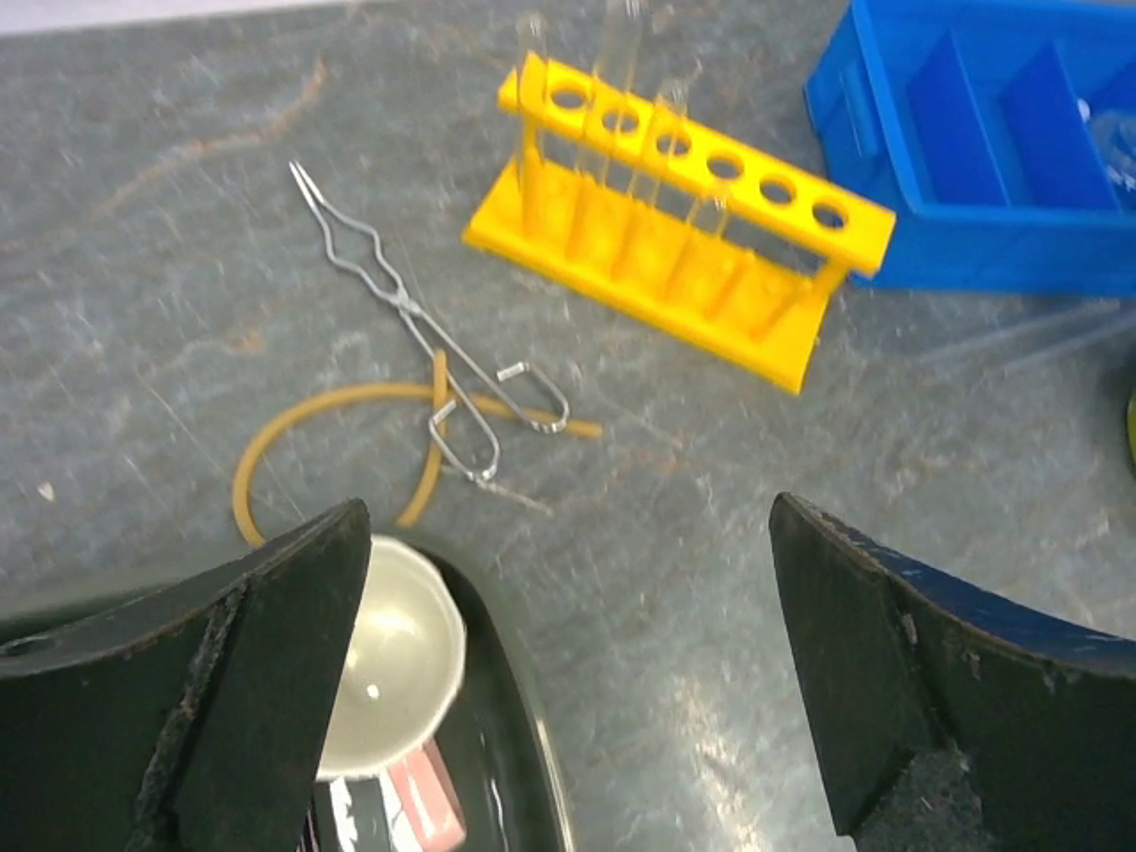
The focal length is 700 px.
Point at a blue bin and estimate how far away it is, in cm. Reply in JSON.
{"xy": [945, 110], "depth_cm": 50.3}
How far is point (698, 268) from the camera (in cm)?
44.7
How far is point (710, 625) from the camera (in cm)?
38.2
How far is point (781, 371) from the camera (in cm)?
43.2
